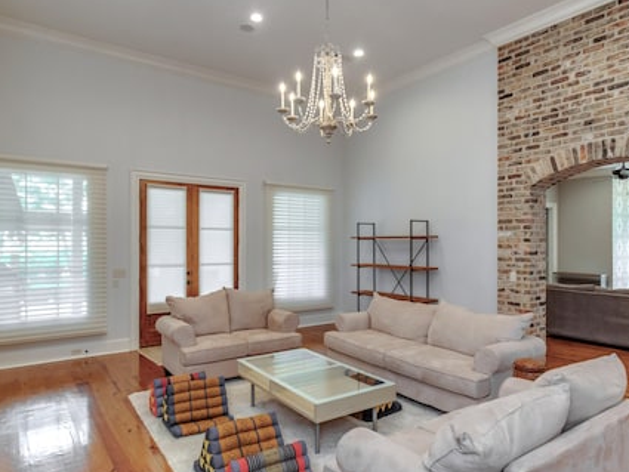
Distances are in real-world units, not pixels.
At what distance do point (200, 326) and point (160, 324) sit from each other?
1.34 feet

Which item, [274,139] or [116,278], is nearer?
[116,278]

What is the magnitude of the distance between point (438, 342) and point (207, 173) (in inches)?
160

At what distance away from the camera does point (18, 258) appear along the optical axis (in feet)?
16.1

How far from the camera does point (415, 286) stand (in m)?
6.50

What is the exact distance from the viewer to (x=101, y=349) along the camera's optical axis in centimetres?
543

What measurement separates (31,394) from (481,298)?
5101mm

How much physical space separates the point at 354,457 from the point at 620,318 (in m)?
5.49

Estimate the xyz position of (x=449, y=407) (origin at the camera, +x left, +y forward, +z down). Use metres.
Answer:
(-1.09, 3.40, 1.39)

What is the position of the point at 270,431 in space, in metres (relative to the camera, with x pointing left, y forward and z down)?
(0.28, 2.63, 1.22)

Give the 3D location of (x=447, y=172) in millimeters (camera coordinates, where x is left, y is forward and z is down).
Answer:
(-1856, 5974, -877)

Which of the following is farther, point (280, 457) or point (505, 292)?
point (505, 292)

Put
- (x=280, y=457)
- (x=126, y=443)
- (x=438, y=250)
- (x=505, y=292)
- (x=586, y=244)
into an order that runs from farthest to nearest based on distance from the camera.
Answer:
(x=586, y=244)
(x=438, y=250)
(x=505, y=292)
(x=126, y=443)
(x=280, y=457)

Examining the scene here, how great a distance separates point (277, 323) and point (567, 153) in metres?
3.67

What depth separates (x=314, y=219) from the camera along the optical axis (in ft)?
24.6

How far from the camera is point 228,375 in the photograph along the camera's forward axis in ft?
14.2

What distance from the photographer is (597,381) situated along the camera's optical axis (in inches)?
73.5

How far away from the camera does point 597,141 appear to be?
4.36m

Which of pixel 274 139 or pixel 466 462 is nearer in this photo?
pixel 466 462

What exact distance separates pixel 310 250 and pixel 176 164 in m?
2.61

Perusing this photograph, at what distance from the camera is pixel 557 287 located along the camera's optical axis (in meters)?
6.38

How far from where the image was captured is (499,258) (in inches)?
206

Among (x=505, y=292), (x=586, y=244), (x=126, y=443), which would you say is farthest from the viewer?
(x=586, y=244)
